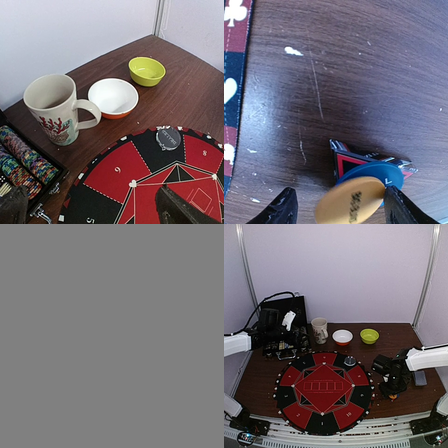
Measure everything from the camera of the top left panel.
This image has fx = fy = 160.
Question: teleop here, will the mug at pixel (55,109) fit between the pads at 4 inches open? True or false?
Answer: True

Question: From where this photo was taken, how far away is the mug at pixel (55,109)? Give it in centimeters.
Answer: 23.8 centimeters

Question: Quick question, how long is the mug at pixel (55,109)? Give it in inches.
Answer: 5.1 inches

